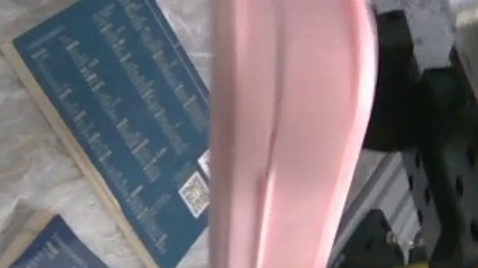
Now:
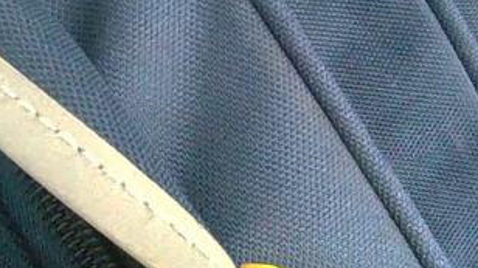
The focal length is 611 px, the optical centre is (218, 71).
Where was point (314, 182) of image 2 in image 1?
out of view
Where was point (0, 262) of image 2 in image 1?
out of view
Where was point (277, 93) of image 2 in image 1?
out of view
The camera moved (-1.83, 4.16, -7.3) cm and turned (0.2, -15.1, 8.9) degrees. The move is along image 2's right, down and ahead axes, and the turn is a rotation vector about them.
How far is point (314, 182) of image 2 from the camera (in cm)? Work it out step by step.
Match in image 1: out of view, so can't triangulate
Depth ≈ 9.1 cm
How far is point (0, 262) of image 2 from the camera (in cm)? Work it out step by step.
Match in image 1: out of view, so can't triangulate
Depth ≈ 9.2 cm
